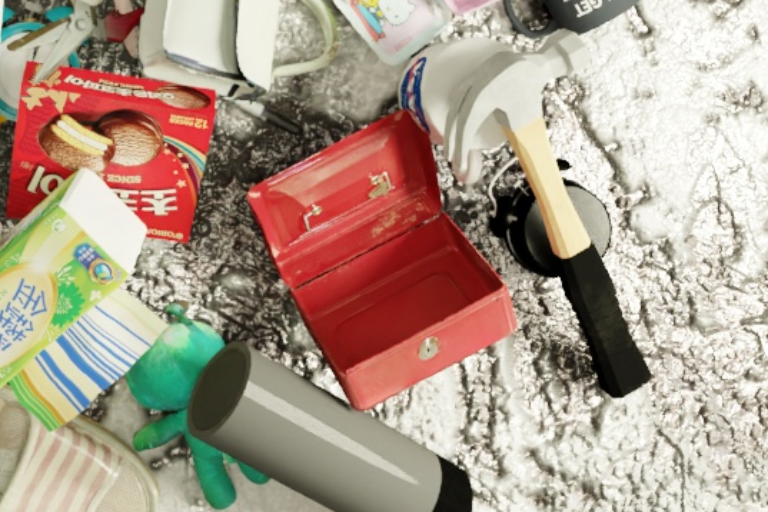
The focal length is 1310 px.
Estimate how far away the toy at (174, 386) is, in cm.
109.3
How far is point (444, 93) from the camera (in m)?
1.059
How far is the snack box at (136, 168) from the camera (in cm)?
106.7
